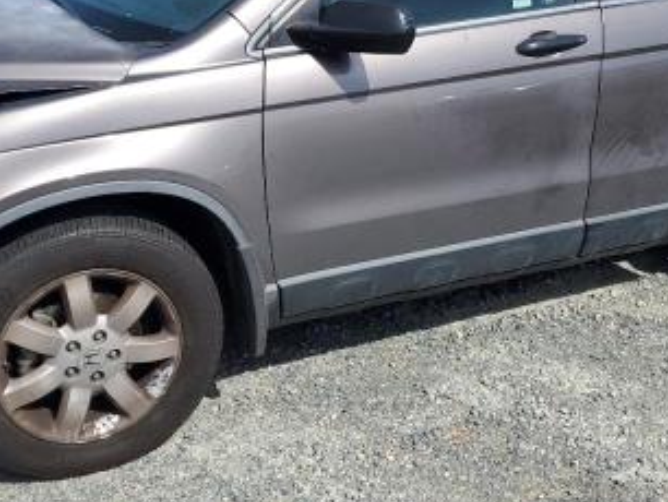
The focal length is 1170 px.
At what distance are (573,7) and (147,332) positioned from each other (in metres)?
1.76

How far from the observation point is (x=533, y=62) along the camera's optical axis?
12.4 feet

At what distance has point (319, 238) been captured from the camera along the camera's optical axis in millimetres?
3614

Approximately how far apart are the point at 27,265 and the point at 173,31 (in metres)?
0.84

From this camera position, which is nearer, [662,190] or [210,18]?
[210,18]

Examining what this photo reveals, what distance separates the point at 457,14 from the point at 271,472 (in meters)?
1.54

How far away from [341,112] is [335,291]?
59 centimetres

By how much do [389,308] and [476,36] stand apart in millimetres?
1316

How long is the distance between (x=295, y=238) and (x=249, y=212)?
189 mm

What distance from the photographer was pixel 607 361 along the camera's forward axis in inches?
166

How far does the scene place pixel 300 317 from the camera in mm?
3731

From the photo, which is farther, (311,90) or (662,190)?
(662,190)

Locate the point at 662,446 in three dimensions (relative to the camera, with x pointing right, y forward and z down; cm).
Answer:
(103, 368, 61)

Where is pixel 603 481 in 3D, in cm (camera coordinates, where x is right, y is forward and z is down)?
(80, 349, 68)

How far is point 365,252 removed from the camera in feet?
12.2

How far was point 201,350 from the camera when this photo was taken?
11.5 ft

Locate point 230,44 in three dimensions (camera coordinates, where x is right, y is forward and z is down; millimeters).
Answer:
(-301, 3357, -599)

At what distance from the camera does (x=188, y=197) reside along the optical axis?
334 centimetres

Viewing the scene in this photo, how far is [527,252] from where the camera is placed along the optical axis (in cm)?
403

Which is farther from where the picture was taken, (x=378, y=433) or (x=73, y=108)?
(x=378, y=433)

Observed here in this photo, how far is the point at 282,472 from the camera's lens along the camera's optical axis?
3.53 m
